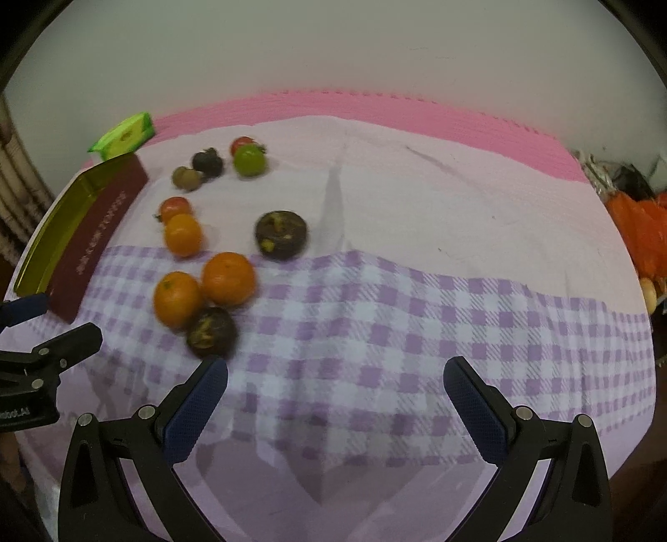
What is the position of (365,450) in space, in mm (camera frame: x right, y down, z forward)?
(16, 90, 116)

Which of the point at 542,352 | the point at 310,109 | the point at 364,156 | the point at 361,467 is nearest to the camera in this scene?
the point at 361,467

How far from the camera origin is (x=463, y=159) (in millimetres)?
274

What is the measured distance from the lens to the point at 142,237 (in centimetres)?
21.3

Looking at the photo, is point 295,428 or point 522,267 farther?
point 522,267

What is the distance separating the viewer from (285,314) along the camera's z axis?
0.169m

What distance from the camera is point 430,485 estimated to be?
11.2cm

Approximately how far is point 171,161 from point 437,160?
0.361 meters

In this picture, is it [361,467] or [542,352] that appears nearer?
[361,467]

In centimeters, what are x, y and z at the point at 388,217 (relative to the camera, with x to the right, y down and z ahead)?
(4.5, -5.6, 21.2)

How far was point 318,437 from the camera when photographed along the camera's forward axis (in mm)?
117

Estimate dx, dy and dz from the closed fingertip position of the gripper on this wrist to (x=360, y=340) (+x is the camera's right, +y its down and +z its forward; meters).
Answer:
(0.014, -0.002, 0.020)

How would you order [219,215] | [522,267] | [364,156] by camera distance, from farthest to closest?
[364,156] > [219,215] > [522,267]

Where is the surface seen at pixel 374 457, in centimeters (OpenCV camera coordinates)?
(2.2, 9.6, 11.6)

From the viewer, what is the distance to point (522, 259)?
191 millimetres

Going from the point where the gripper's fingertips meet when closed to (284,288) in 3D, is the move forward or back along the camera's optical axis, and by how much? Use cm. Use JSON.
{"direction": "forward", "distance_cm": 5.0}

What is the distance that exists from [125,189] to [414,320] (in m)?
0.358

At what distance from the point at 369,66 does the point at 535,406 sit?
528mm

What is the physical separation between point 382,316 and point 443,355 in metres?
0.051

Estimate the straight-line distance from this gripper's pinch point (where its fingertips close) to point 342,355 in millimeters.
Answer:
15

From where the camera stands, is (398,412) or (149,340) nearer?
(398,412)

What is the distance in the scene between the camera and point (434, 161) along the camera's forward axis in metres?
0.251

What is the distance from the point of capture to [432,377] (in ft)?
0.480

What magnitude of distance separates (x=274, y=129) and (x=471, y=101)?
37.1 centimetres

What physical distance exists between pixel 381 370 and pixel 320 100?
0.428m

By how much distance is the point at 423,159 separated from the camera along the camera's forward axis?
0.835 feet

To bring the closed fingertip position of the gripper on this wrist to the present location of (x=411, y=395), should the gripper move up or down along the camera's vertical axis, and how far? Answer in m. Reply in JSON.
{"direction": "down", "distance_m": 0.032}
